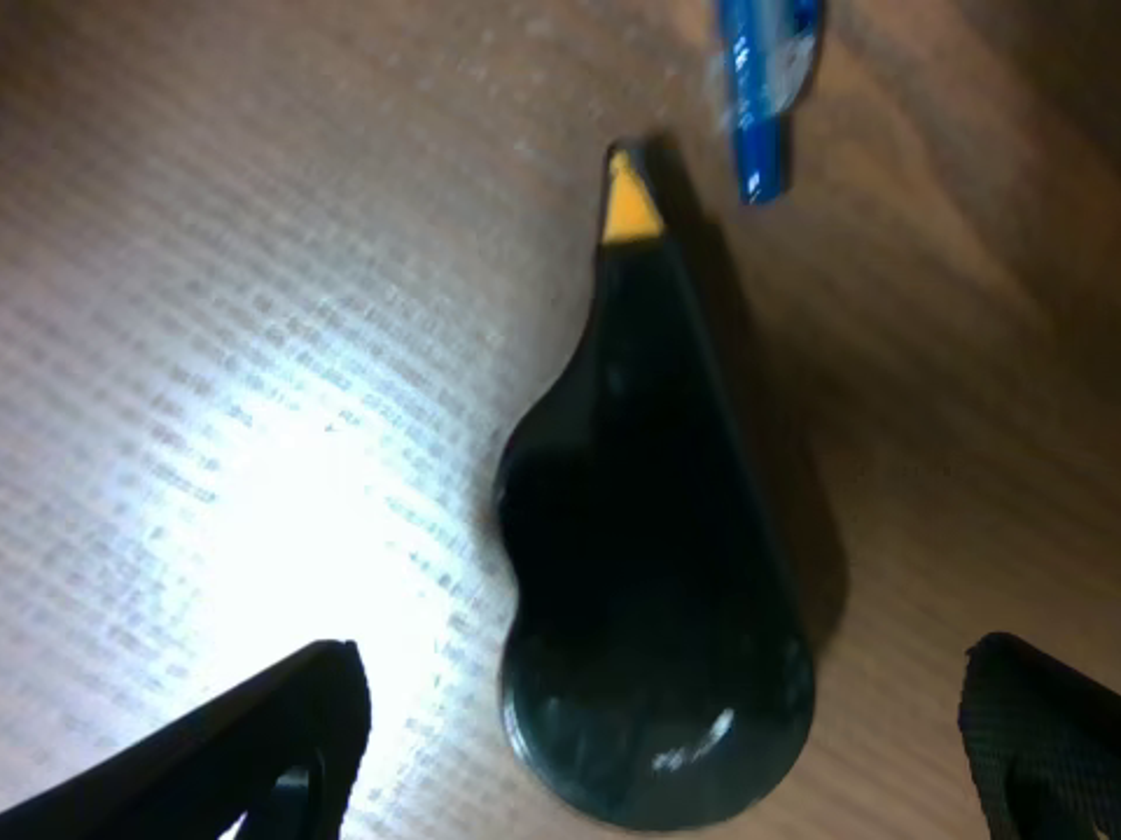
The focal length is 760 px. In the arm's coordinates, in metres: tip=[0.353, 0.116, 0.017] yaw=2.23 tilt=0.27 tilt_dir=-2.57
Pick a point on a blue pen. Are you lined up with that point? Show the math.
Blue pen: pixel (769, 57)
Where the gripper would land: (653, 648)
Error right in the image: about 0.015 m
Error up in the image: about 0.082 m
Image right, in the arm's axes = (cos(yaw), sin(yaw)) = (cos(2.23), sin(2.23)) = (-0.612, 0.790)
Image up, in the arm's axes = (-sin(yaw), cos(yaw)) = (-0.790, -0.612)
Move = error right * image right + error up * image up = 0.015 * (-0.612, 0.790) + 0.082 * (-0.790, -0.612) = (-0.074, -0.038) m
New position = tip + move = (0.353, 0.116) + (-0.074, -0.038) = (0.279, 0.078) m
Distance to move = sqrt((-0.074)^2 + (-0.038)^2) = 0.083 m
Lined up (within 0.02 m)? 0.083 >= 0.02, so no
